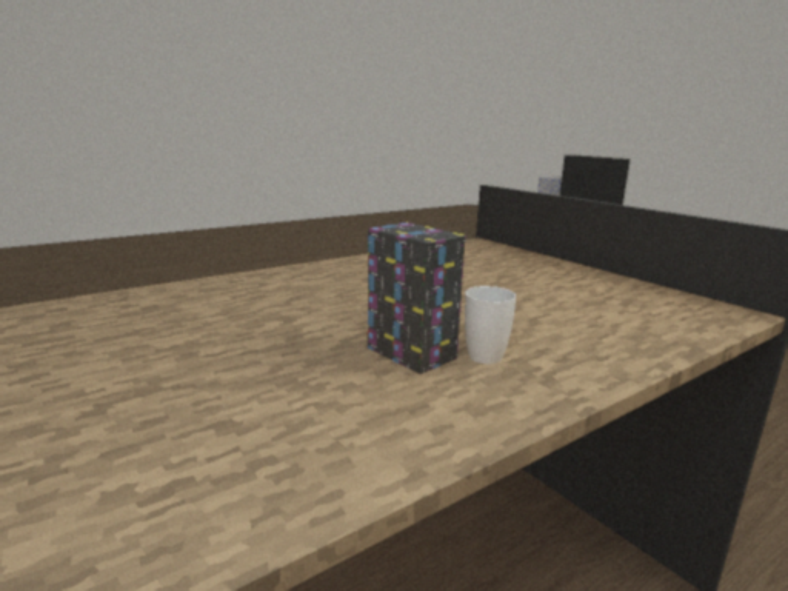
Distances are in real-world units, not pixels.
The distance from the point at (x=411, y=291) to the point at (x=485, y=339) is 14 centimetres.
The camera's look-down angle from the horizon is 19 degrees.
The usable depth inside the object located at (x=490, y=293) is 10 centimetres.
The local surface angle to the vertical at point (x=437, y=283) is 0 degrees.
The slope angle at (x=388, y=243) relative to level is 89 degrees.
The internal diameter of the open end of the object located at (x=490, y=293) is 7 centimetres.
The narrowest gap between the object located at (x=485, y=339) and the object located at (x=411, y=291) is 1 centimetre.
